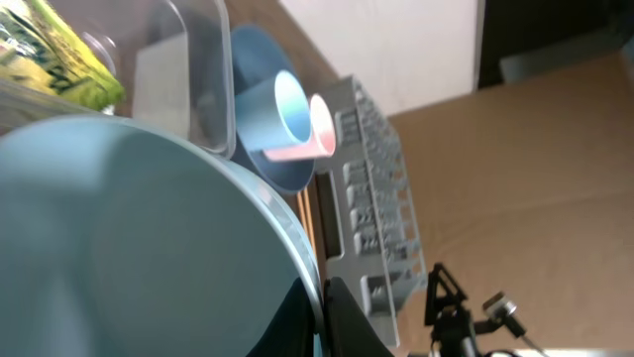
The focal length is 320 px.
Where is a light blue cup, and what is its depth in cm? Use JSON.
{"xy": [273, 127], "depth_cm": 31.2}
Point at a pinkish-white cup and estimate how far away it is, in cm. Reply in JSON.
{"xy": [320, 147], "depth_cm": 38.5}
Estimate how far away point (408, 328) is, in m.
1.073
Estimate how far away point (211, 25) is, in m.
0.239
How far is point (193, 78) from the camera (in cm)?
23.9
